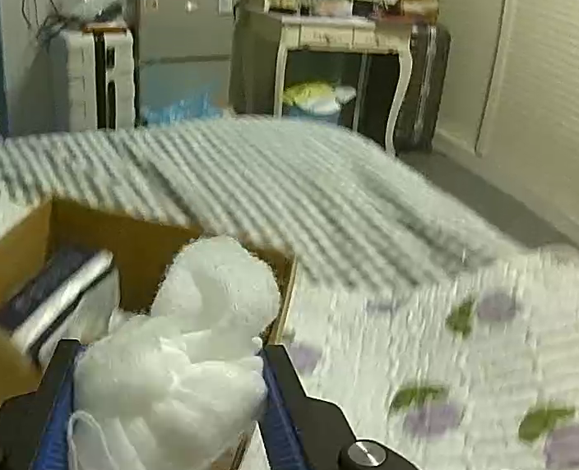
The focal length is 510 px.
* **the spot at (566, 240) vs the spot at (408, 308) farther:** the spot at (566, 240)
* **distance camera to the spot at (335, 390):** 418 millimeters
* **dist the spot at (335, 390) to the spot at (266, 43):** 1904 millimeters
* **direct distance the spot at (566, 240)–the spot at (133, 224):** 2212 millimeters
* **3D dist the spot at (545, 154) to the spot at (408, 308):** 2087 millimeters
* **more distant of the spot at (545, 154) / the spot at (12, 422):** the spot at (545, 154)
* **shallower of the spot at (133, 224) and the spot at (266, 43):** the spot at (133, 224)
